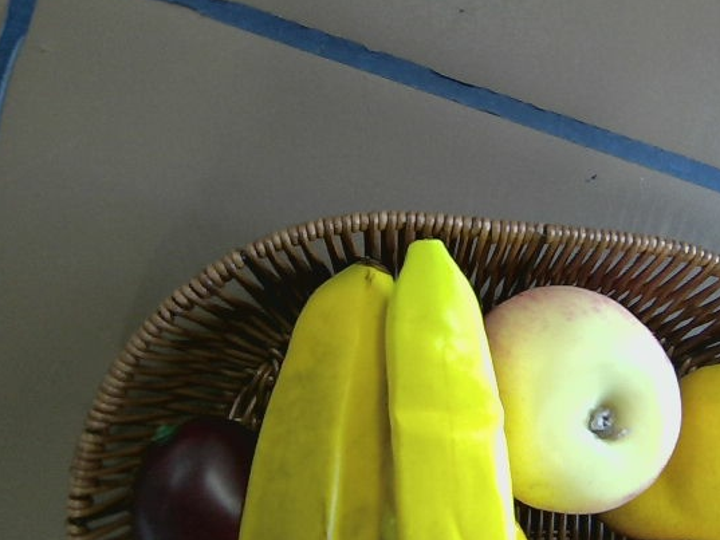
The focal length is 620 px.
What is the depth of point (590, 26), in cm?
27.0
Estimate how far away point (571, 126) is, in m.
0.273
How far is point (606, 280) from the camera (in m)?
0.251
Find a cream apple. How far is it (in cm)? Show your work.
Location: (587, 379)
Edge pixels: (570, 285), (608, 510)
Size in the image = √((608 − 570)² + (510 − 285)²) = 228 px
Physical size ≈ 7.7 cm
Depth = focal length × physical size / size in the image = 620 × 7.7 / 228 = 20.9 cm
